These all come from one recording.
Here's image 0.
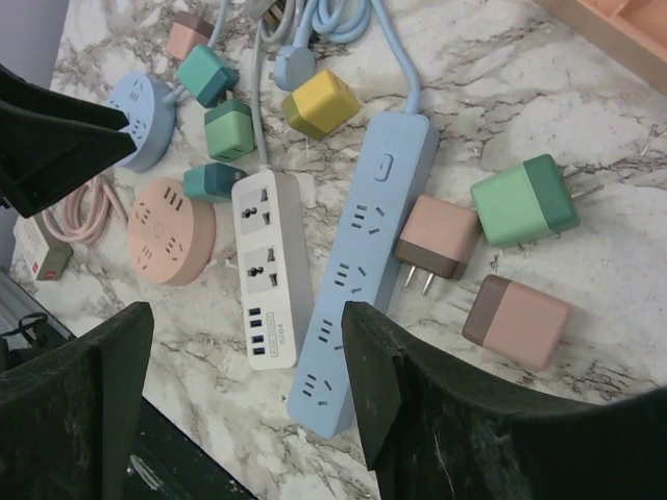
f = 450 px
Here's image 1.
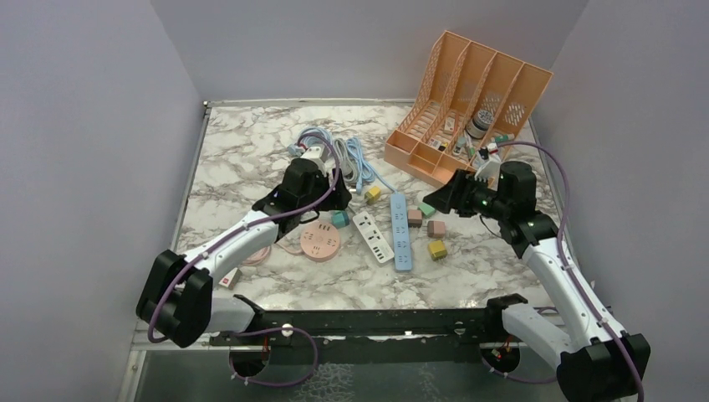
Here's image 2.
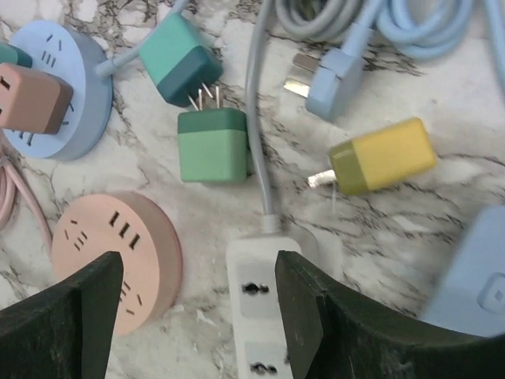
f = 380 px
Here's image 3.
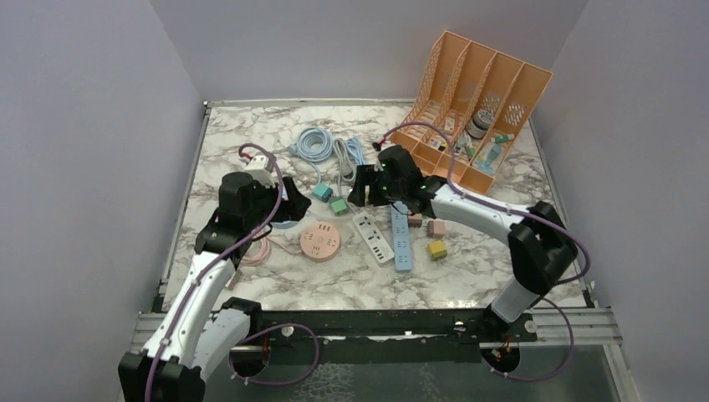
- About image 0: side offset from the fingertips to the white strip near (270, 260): 1.0 centimetres to the right.
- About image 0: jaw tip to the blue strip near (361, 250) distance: 17.6 centimetres.
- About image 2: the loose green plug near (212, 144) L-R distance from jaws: 0.5 centimetres to the right.
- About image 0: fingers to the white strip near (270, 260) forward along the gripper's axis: 14.2 centimetres.
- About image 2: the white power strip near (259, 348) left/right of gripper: Right.
